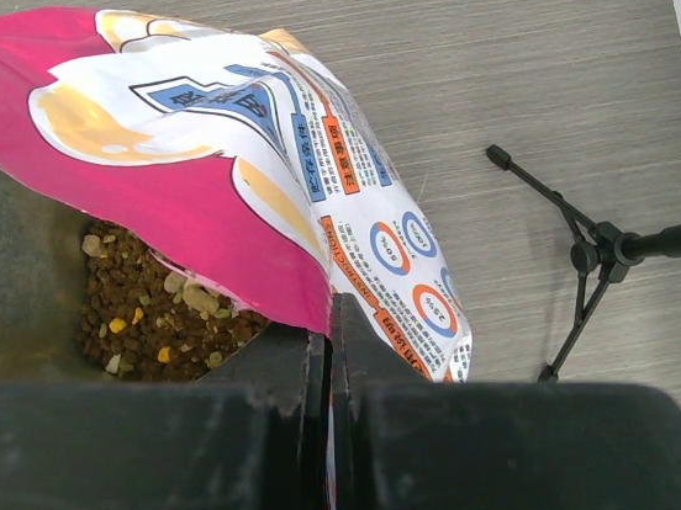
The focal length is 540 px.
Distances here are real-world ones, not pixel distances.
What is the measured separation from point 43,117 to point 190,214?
0.037 m

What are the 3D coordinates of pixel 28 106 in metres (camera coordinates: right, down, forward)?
(-0.063, -0.030, 0.107)

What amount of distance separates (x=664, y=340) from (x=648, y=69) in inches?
8.85

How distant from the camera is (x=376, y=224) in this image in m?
0.166

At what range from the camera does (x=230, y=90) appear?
0.134m

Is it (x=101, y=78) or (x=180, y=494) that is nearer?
(x=180, y=494)

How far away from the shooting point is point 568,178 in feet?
1.418

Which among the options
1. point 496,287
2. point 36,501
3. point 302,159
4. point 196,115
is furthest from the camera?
point 496,287

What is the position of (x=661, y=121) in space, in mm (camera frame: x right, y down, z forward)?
(267, -111, 436)

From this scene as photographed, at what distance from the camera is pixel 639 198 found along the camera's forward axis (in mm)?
431

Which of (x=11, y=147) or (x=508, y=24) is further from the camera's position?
(x=508, y=24)

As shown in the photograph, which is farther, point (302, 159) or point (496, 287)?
point (496, 287)

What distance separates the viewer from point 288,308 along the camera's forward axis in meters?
0.101

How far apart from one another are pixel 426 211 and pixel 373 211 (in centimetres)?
27.1

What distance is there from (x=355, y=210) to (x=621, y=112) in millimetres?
374

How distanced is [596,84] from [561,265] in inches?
6.12

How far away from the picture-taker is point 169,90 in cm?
12.6

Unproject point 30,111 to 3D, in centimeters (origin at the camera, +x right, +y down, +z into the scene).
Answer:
(-6.3, -2.9, 10.6)

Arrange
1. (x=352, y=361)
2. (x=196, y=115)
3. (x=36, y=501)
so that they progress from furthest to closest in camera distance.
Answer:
(x=196, y=115)
(x=352, y=361)
(x=36, y=501)

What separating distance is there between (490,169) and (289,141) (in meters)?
0.324

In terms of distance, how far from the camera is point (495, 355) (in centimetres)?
42.2

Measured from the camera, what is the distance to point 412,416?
3.4 centimetres

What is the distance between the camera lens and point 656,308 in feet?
1.395
